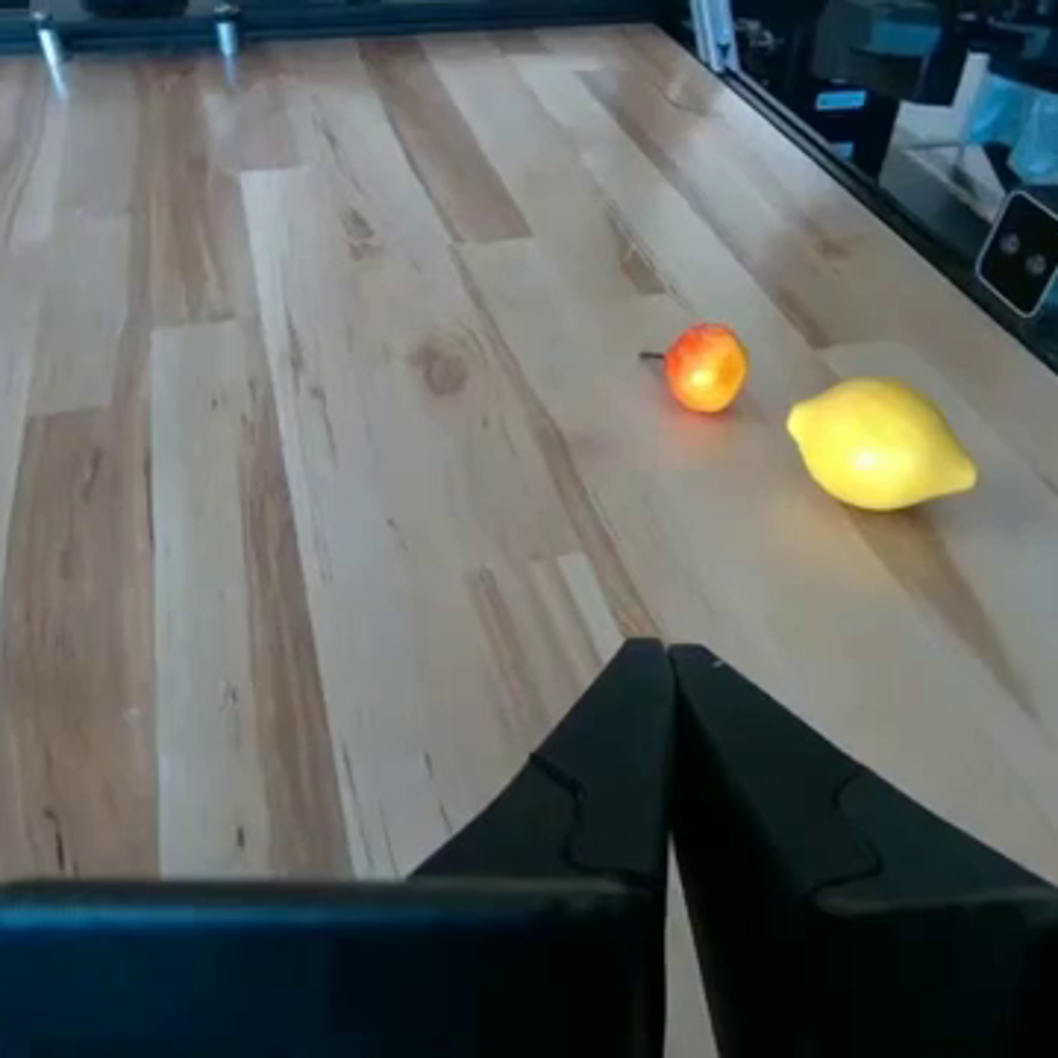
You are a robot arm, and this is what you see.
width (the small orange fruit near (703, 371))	1.2 in
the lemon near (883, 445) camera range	12.3 in
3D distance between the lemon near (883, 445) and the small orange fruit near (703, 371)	3.0 in
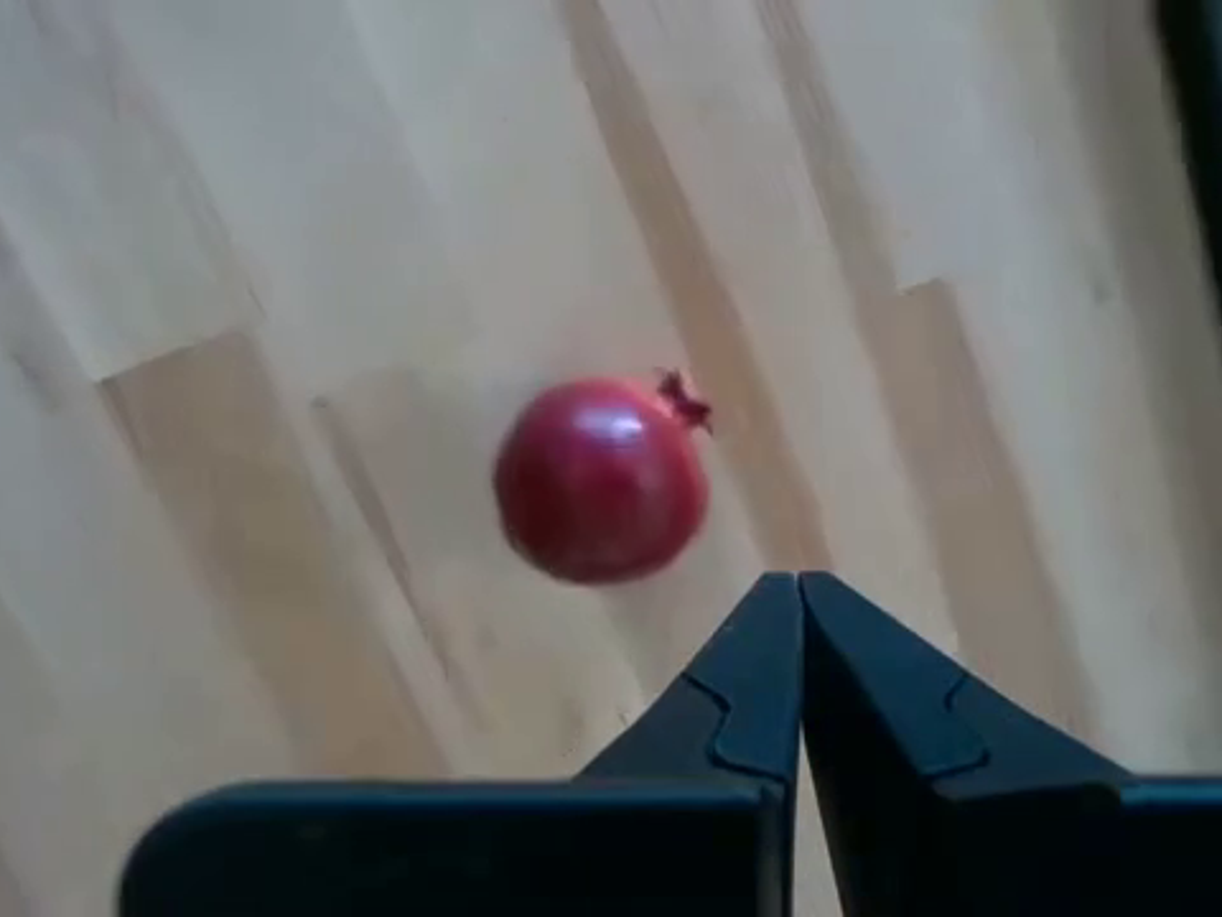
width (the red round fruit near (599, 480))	2.0 in
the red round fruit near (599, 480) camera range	7.4 in
